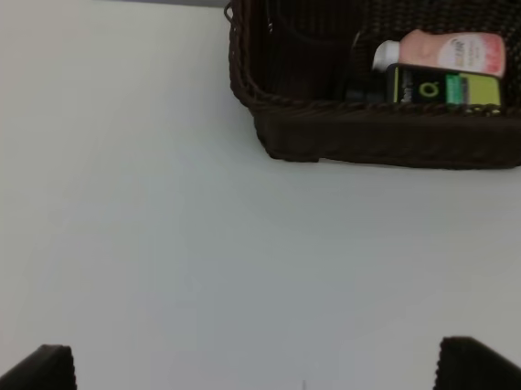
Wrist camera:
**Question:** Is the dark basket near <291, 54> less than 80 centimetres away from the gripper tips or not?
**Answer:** Yes.

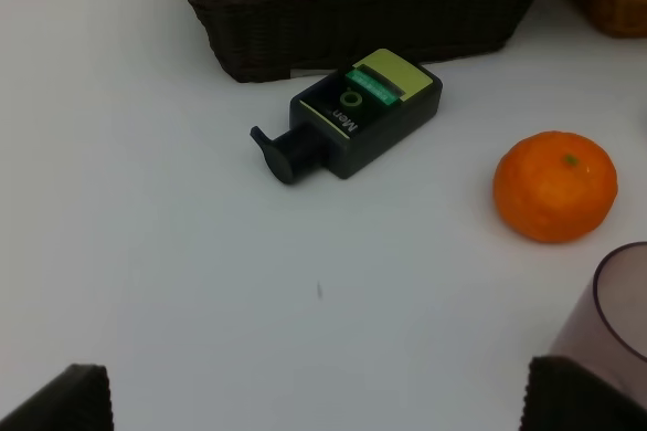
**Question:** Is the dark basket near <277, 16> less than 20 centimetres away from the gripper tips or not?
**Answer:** No.

